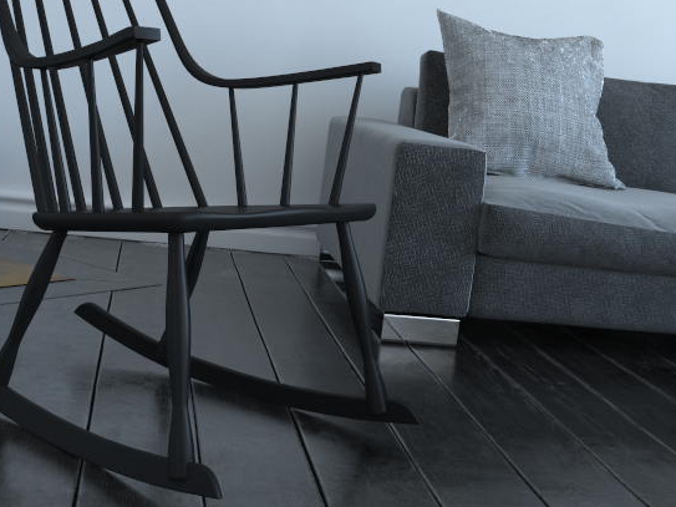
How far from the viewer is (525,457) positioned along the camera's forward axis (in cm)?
190

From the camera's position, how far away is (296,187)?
366 cm

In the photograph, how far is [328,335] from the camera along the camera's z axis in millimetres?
2620

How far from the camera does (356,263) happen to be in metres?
1.90

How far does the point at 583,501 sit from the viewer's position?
1.73 metres

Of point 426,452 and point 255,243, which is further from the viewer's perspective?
point 255,243

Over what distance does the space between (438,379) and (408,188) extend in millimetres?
459

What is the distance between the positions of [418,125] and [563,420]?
137 centimetres

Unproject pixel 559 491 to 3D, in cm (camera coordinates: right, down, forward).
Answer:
(35, 37, 176)

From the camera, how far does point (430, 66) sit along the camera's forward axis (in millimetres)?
3295

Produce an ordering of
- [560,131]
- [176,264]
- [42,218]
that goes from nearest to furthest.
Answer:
[176,264] → [42,218] → [560,131]

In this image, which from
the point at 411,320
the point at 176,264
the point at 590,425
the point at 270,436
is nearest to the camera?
the point at 176,264

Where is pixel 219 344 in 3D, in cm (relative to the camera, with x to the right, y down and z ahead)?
(-26, 20, 242)

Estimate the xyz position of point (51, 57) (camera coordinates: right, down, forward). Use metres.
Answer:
(-0.43, -0.29, 1.64)

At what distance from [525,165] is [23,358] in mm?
1505

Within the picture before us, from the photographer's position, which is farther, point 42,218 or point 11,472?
point 42,218

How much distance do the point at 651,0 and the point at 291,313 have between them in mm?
1854

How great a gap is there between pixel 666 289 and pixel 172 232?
1.56 m

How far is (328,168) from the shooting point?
11.3ft

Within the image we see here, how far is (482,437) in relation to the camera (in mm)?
1982

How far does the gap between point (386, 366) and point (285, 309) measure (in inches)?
20.6

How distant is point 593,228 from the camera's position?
2.60 meters

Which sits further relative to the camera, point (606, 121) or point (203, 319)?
point (606, 121)
